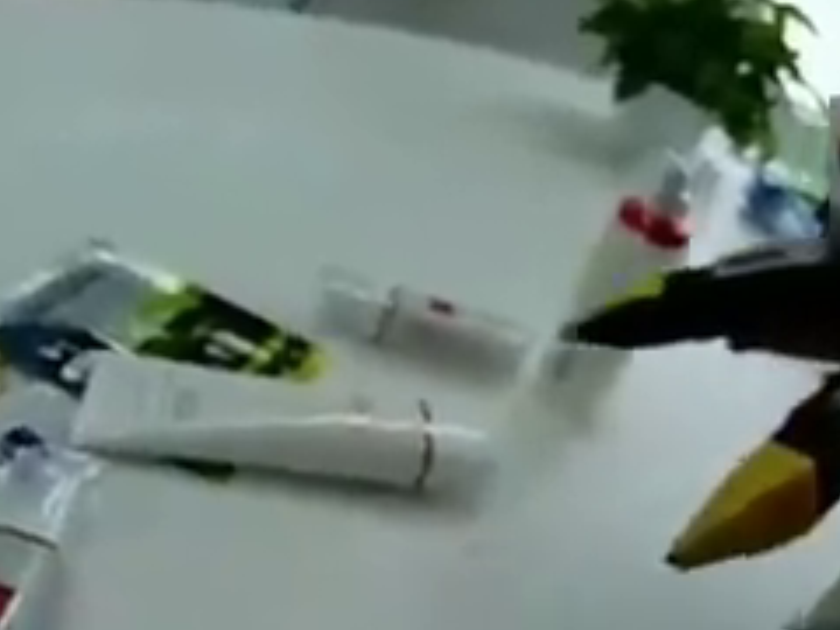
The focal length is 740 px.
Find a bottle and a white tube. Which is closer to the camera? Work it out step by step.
Bottle: pixel (642, 243), depth: about 37.0 cm
White tube: pixel (162, 411), depth: about 31.4 cm
Depths: 31.4 < 37.0
Answer: white tube
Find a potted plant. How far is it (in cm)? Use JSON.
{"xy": [698, 43], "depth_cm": 90.6}
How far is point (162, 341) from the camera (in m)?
0.371
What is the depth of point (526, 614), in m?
0.302
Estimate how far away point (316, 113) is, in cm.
75.2
